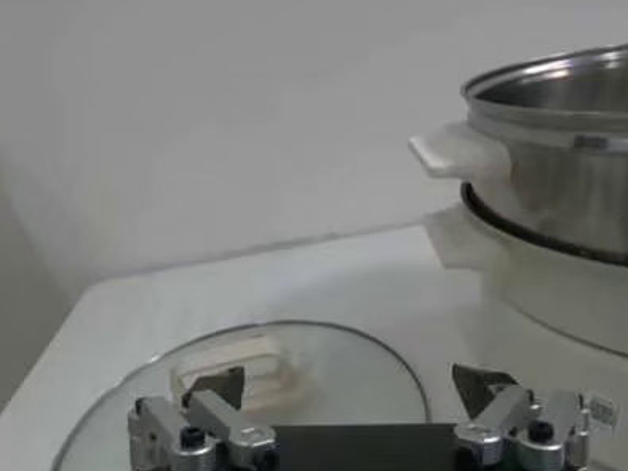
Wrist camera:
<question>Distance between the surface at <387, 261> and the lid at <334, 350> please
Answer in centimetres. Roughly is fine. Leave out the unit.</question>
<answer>19</answer>
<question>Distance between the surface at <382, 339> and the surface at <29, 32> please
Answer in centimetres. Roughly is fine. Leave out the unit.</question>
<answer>52</answer>
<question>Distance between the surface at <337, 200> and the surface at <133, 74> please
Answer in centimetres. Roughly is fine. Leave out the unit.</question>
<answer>29</answer>
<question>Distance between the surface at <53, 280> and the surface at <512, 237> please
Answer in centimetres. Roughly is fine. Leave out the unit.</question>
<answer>63</answer>
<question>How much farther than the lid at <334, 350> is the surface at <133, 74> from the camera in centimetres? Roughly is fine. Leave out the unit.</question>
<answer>16</answer>
